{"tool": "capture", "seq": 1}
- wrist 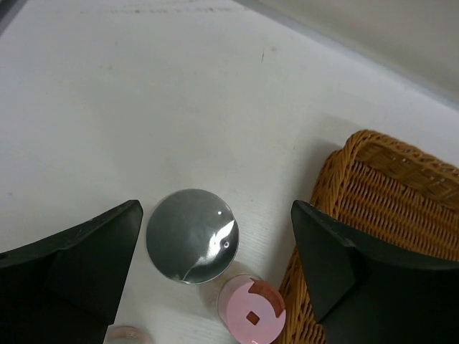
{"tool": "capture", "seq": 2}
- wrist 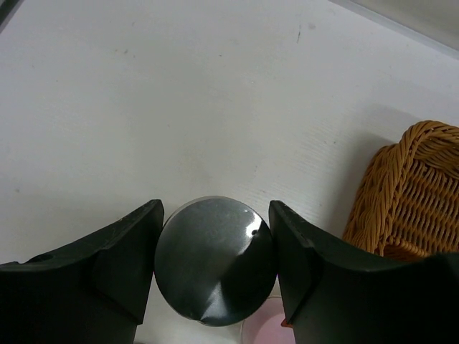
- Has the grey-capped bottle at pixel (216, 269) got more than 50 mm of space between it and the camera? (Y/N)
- Y
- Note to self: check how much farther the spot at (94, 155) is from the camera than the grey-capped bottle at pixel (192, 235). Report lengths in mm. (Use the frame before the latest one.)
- Around 142 mm
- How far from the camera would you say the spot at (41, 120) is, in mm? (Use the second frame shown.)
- Around 278 mm
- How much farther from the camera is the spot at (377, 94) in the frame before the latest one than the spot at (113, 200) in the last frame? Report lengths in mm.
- 137 mm
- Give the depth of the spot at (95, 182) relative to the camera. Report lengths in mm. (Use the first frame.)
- Around 306 mm
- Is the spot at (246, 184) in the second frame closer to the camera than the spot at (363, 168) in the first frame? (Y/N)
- Y
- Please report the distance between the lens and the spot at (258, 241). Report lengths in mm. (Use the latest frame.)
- Around 125 mm
